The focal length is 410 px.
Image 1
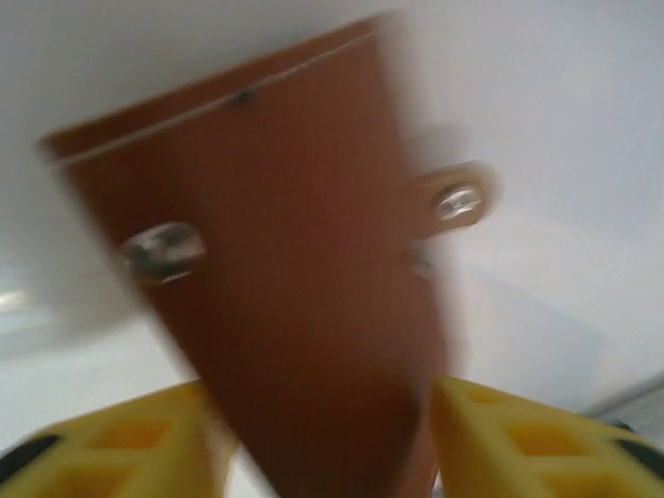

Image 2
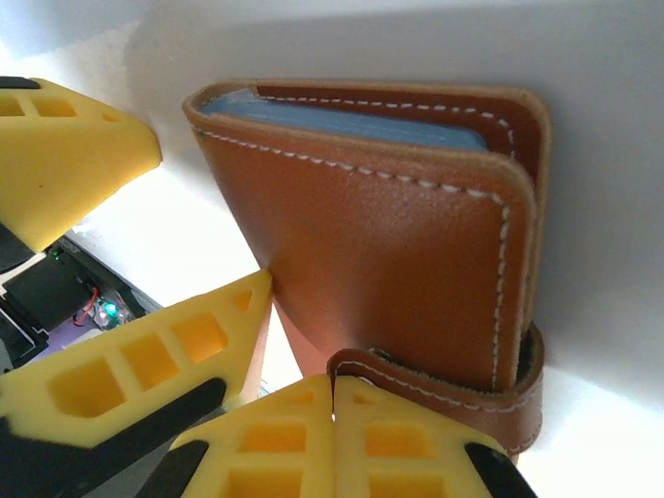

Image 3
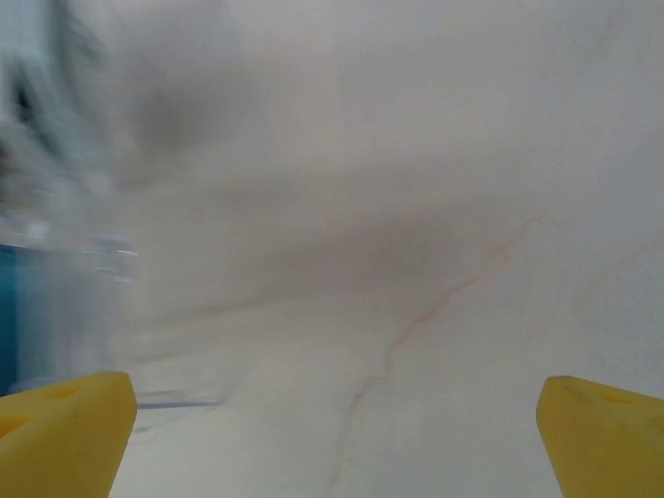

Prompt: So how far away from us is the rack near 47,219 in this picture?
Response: 0.233 m

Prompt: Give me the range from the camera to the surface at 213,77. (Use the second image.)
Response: 0.094 m

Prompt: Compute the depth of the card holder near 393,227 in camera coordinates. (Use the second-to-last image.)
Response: 0.064 m

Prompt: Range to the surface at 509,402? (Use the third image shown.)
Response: 0.187 m

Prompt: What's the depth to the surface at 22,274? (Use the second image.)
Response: 0.381 m

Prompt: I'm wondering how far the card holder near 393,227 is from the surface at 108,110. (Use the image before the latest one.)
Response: 0.114 m

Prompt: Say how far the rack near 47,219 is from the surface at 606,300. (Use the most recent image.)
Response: 0.304 m

